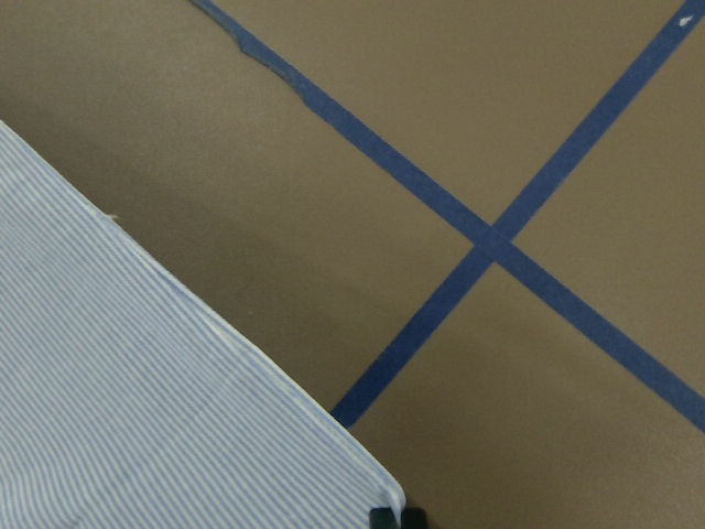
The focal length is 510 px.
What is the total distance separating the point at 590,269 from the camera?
0.201 m

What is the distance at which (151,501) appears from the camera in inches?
7.41

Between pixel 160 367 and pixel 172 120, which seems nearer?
pixel 160 367

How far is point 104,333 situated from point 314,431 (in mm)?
93

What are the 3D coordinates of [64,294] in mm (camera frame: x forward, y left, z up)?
(207, 118, -13)

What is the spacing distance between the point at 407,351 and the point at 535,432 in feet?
0.185

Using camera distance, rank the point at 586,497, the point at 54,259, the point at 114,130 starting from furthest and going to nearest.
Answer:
1. the point at 114,130
2. the point at 54,259
3. the point at 586,497

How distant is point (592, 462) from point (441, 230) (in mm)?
103

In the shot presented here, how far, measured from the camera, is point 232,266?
0.214 m

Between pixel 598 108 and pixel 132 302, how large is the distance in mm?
207

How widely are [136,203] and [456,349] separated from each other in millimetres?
150

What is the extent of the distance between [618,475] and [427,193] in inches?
5.05

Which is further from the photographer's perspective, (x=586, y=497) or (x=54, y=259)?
(x=54, y=259)

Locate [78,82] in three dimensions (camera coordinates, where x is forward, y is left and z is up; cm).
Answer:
(23.7, 12.9, 8.4)

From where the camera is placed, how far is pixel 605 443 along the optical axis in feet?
0.619

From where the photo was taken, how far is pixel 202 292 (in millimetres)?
212

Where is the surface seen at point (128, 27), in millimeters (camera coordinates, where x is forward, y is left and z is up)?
(241, 107, 112)

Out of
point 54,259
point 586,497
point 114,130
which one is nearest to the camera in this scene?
point 586,497

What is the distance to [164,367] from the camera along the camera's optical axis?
7.77 inches

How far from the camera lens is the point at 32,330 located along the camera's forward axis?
0.206 metres

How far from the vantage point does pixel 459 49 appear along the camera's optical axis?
0.732 ft

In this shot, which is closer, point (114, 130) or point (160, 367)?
point (160, 367)

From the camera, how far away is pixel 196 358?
7.73 inches
